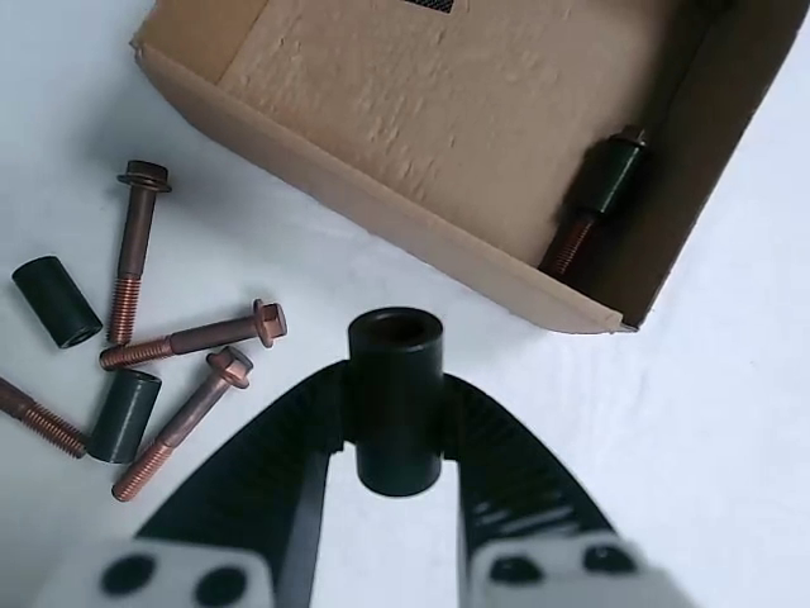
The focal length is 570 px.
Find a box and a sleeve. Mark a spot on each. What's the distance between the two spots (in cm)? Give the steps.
Box: at (380, 213), depth ≈ 21.5 cm
Sleeve: at (396, 380), depth ≈ 11.8 cm
Offset in the image plane ≈ 5.1 cm
Depth offset = 21.5 - 11.8 = 9.7 cm
Straight-line distance = √(offset in the image plane² + depth offset²) = √(5.1² + 9.7²) = 11.0 cm
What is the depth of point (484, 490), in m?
0.095
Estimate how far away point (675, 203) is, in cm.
22.3
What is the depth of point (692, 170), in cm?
22.4
